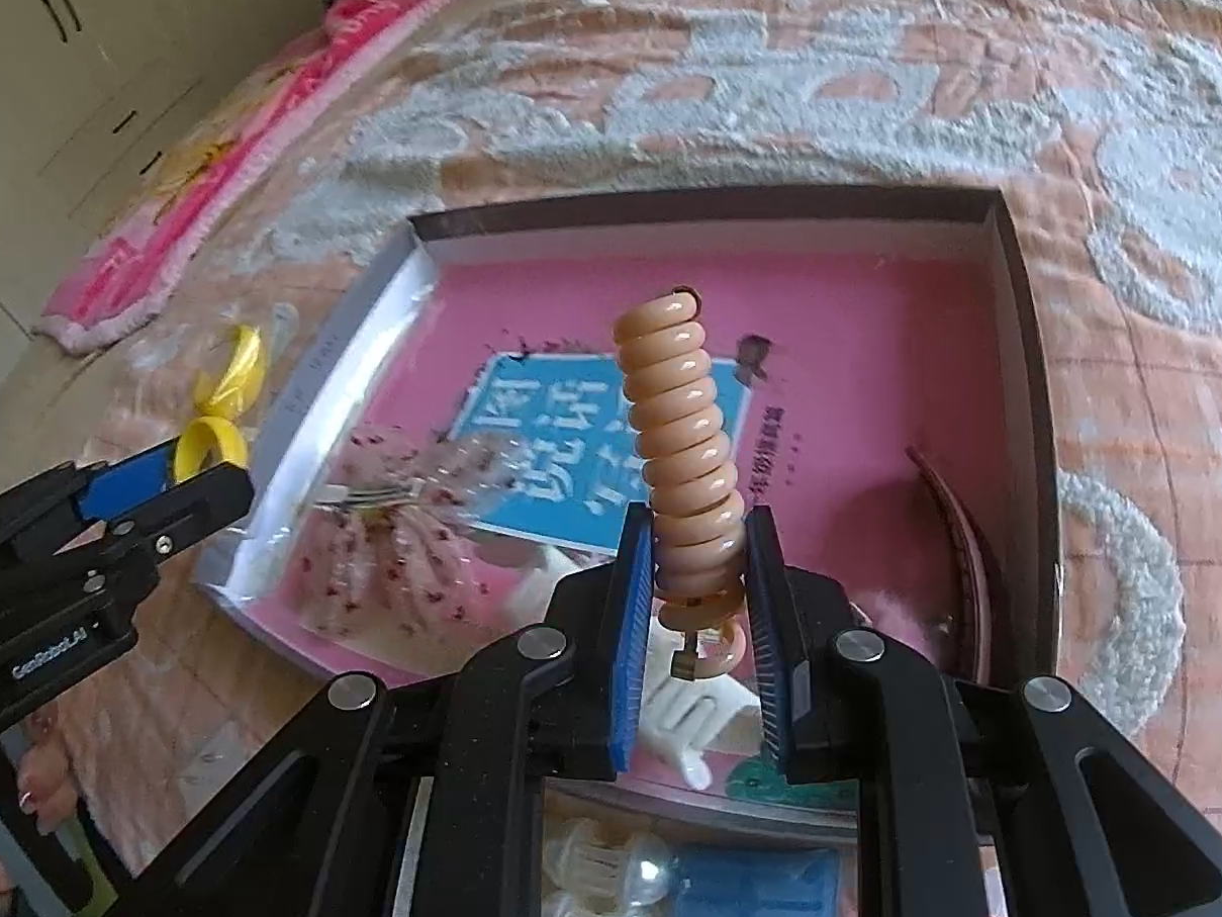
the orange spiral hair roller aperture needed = 16mm
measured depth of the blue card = 245mm
